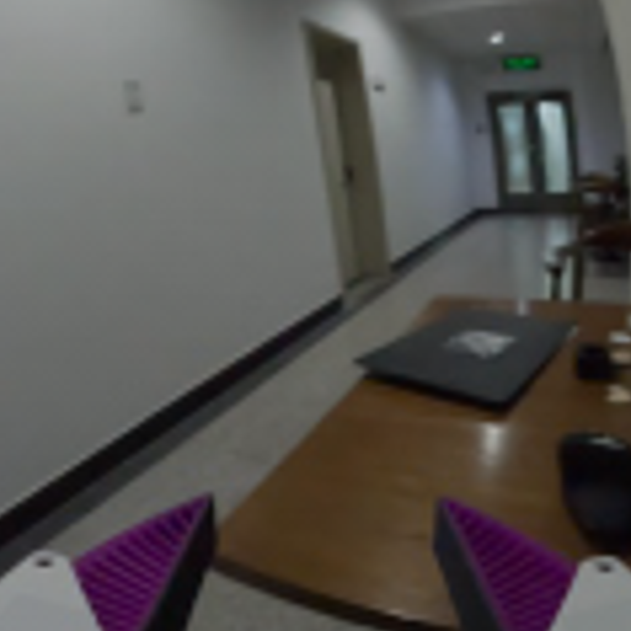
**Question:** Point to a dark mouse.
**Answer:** (606, 489)

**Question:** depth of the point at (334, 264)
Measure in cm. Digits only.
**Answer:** 330

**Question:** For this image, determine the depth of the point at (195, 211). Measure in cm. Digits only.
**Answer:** 212

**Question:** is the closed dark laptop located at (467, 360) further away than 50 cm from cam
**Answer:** yes

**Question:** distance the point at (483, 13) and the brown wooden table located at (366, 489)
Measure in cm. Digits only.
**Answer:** 519

